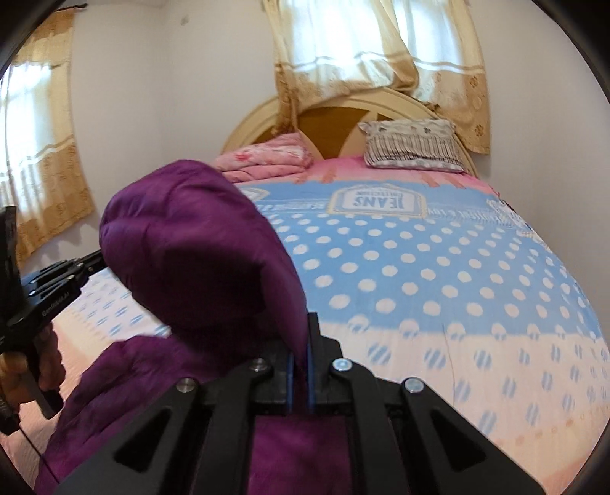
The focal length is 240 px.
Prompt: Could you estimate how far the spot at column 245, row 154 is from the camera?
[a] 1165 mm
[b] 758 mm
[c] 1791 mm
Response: a

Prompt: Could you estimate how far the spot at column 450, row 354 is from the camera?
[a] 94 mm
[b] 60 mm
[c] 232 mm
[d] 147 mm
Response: c

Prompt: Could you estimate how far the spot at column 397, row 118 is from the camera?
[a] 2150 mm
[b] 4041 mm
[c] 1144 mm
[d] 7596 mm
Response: c

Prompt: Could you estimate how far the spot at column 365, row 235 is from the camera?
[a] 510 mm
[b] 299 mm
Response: a

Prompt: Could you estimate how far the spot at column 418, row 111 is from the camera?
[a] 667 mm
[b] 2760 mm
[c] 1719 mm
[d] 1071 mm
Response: d

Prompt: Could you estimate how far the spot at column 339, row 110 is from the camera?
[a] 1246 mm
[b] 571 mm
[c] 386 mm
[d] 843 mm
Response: a

